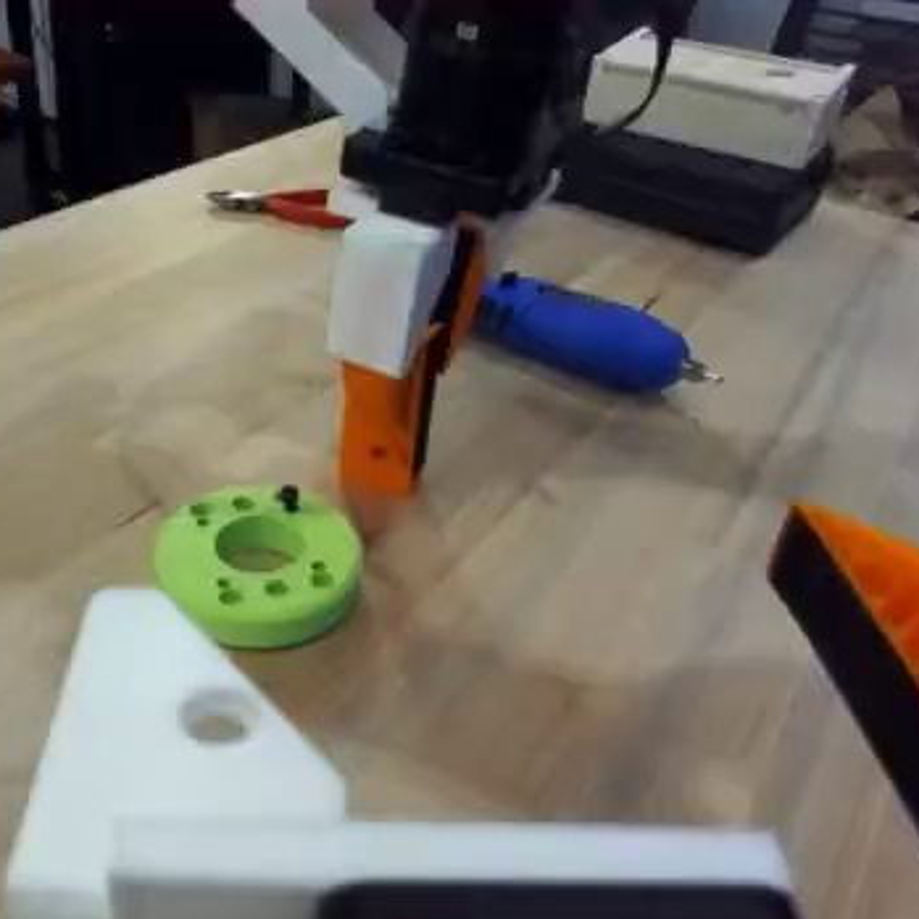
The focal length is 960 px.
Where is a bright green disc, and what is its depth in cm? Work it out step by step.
Pixel: (259, 562)
Edges: (156, 567), (362, 567)
Apparent size = 362 − 156 = 206 px
Actual size ≈ 8.5 cm
Depth = focal length × actual size ÷ apparent size = 960 × 8.5 ÷ 206 = 39.6 cm
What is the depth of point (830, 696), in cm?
38.5
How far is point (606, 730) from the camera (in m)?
0.366
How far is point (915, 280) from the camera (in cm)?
74.1
